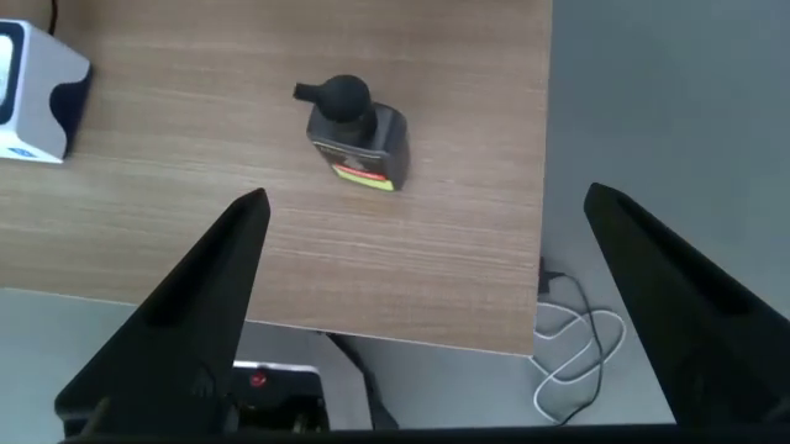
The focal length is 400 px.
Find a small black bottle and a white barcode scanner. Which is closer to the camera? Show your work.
Small black bottle: pixel (356, 131), depth: about 25.7 cm
White barcode scanner: pixel (30, 95), depth: about 35.0 cm
Compare the depths: 25.7 < 35.0
Answer: small black bottle
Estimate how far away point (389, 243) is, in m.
0.343
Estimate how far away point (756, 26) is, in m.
1.087
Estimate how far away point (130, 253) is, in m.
0.357
